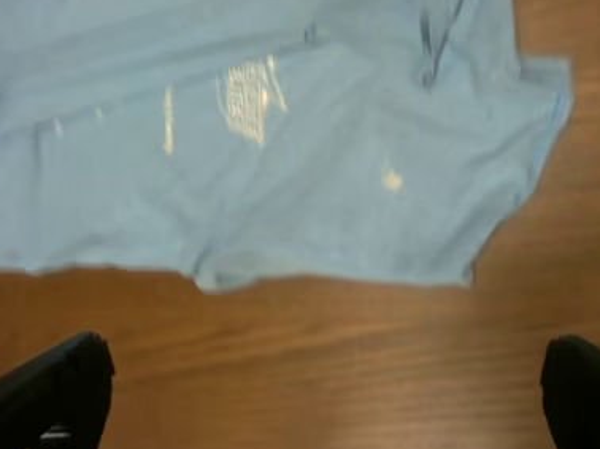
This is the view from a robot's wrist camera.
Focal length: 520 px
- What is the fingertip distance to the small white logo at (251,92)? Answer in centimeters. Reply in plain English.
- Measured at the fingertips, my distance to the small white logo at (251,92) is 34.9 centimeters.
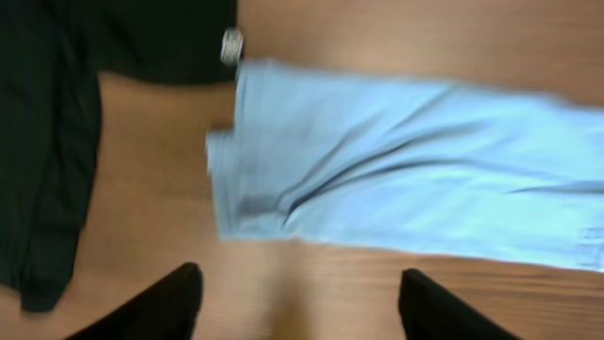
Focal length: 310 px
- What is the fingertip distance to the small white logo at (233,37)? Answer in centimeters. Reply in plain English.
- Measured at the fingertips, my distance to the small white logo at (233,37) is 26.8 centimeters.
